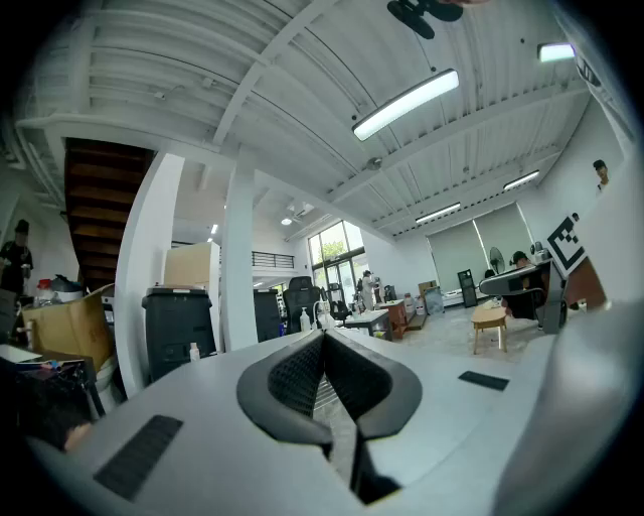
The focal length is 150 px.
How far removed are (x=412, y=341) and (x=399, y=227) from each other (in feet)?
11.904

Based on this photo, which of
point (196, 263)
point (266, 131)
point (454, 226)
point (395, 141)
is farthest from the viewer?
point (454, 226)

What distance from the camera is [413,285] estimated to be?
4.971m

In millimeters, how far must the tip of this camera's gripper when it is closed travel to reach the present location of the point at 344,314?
3598

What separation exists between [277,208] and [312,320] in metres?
7.309

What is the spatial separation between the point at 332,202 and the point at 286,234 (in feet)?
22.020

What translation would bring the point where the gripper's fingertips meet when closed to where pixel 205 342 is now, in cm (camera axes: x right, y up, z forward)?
(-100.3, -67.2, 90.0)

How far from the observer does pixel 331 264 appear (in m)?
7.645

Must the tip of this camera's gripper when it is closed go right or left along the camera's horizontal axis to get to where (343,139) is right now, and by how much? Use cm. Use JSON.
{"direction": "right", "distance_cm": 25.7}

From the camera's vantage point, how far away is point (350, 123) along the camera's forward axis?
1406 mm

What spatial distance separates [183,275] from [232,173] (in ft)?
6.124

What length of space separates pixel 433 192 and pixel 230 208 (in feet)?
13.081

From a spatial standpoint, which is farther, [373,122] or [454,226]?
[454,226]

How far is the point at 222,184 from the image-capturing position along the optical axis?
5.814m

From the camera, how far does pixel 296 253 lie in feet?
29.267

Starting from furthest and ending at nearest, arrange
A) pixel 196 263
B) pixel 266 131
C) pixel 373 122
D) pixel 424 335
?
pixel 424 335
pixel 196 263
pixel 266 131
pixel 373 122

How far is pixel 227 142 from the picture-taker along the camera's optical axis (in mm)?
1330

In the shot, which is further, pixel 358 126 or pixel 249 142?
pixel 249 142

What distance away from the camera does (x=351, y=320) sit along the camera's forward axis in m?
2.093

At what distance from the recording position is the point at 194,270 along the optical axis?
6.585 feet

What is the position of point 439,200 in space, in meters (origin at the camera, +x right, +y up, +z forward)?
(2.829, 1.387, 3.039)

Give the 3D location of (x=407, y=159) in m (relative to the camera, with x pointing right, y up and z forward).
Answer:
(1.193, 1.378, 1.776)

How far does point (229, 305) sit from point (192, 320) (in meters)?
0.418

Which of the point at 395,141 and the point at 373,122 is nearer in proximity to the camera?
the point at 373,122

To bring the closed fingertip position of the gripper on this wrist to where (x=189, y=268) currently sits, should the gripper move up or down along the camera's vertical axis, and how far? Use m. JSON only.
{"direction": "down", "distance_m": 0.132}

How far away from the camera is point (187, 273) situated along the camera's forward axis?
198.2cm

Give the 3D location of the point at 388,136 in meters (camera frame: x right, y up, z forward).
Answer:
(0.872, 1.588, 1.600)
